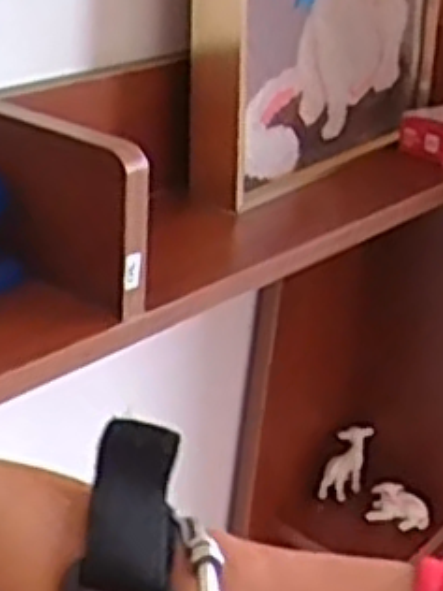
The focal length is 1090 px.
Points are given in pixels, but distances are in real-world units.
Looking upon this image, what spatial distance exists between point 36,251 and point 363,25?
0.28 m

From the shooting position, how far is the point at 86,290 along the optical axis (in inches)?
18.30

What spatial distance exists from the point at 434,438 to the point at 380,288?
0.436ft

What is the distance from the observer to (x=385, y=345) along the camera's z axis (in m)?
0.86

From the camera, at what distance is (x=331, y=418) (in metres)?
0.86

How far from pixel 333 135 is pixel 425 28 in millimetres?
112

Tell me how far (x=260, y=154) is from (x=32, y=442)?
23.6 cm

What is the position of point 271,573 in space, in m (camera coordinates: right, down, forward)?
(0.013, 0.071, 0.287)

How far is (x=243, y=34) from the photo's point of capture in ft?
1.81

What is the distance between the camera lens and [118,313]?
459 millimetres

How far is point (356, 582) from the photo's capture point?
0.943 ft

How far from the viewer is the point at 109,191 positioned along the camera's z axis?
443 mm

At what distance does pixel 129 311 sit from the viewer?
0.46 metres

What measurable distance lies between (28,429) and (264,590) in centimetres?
43.1

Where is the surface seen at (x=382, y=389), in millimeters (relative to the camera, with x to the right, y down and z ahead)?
(127, 74, 881)

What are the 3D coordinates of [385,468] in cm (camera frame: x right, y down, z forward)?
(13.1, 13.7, 89.5)

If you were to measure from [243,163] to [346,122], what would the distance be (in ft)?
0.38

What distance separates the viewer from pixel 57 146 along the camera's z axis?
0.46 m
